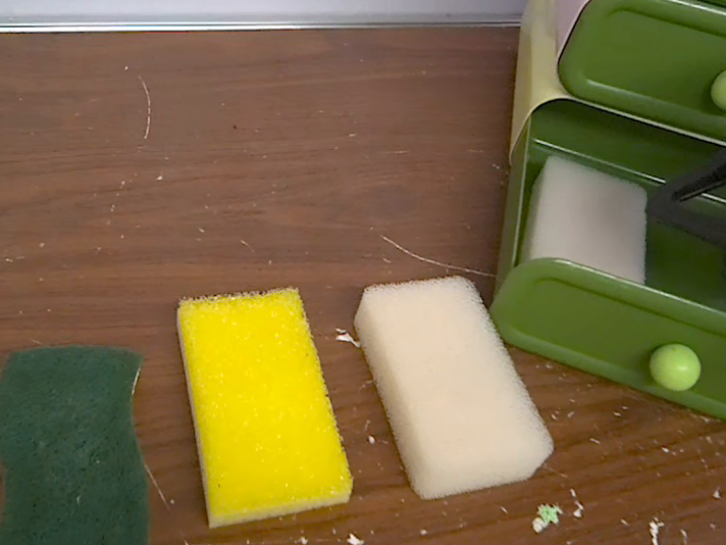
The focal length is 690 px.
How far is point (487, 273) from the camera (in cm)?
45.3
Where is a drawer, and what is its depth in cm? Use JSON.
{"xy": [696, 66], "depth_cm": 41.6}
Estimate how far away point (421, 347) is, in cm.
37.8
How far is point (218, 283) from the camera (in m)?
0.42
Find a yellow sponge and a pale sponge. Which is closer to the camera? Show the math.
Yellow sponge: pixel (262, 411), depth: about 34.5 cm
Pale sponge: pixel (588, 207), depth: about 45.1 cm
Comparison: 34.5 < 45.1
Answer: yellow sponge
